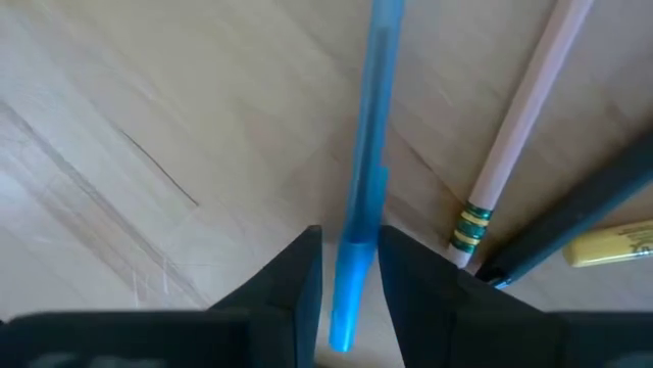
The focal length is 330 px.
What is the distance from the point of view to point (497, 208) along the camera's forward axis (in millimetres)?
94

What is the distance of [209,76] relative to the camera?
98 mm

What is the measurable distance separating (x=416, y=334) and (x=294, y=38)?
0.268ft

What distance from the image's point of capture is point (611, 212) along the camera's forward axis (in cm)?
8.9

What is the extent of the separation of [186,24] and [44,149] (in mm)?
70

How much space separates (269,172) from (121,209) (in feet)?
0.19

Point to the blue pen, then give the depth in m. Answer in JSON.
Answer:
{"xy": [362, 185], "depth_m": 0.095}

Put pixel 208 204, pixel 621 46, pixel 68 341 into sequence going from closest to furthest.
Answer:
1. pixel 68 341
2. pixel 621 46
3. pixel 208 204

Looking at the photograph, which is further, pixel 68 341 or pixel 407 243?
pixel 407 243

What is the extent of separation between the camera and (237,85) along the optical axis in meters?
0.10

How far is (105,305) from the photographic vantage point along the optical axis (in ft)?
0.43

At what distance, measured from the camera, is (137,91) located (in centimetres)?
10.3

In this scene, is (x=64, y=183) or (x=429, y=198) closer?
(x=429, y=198)

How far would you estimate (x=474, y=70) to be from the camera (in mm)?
86

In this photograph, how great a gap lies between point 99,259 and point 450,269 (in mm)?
125

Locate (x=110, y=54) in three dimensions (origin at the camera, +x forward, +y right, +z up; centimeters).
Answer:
(10.1, -6.6, 3.9)

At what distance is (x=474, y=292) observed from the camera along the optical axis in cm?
6.3

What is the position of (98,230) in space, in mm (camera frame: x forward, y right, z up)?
(121, -84, -18)
